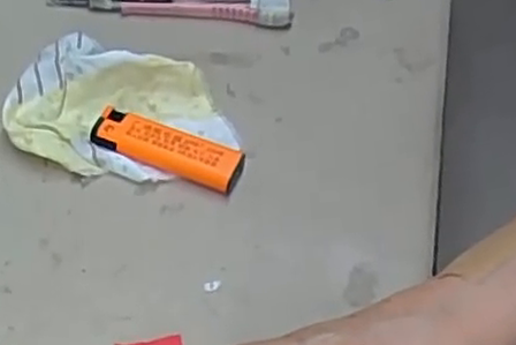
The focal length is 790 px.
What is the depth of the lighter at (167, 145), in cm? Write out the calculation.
Edges: (95, 121), (240, 176)
True size ≈ 8.2 cm
Size in the image = √((240 − 95)² + (176 − 121)²) = 155 px
Distance from the camera = focal length × true size ÷ size in the image = 790 × 8.2 ÷ 155 = 41.8 cm
